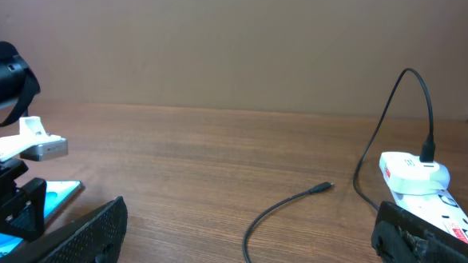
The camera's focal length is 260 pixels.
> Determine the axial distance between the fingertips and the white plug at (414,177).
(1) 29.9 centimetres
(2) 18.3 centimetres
2
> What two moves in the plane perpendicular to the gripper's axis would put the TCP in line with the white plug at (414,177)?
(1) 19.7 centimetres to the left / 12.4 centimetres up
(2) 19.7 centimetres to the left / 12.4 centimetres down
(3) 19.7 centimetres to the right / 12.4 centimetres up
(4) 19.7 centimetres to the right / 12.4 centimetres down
4
